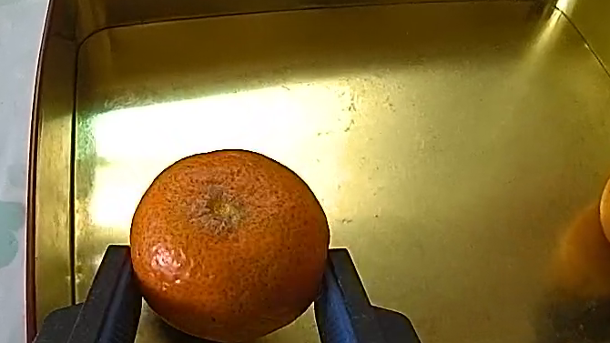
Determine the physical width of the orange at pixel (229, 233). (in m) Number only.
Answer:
0.039
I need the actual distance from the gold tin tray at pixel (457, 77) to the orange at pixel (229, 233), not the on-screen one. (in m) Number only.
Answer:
0.152
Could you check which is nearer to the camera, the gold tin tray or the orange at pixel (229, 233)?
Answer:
orange
